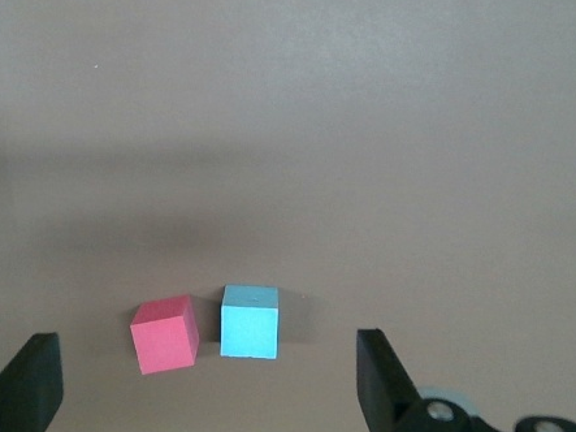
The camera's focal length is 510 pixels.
The pink block at <164, 327> wider than 4.4 centimetres? Answer yes or no.
yes
Is the light blue block at <250, 307> under 10 centimetres across? Answer yes or no.
yes
The light blue block at <250, 307> needs to end up where the pink block at <164, 327> is; how far left/right, up/down and forward/back should it go by the camera's axes? Give it in cm. Use signs: + is right and down and forward.
(-9.3, 2.2, 0.2)
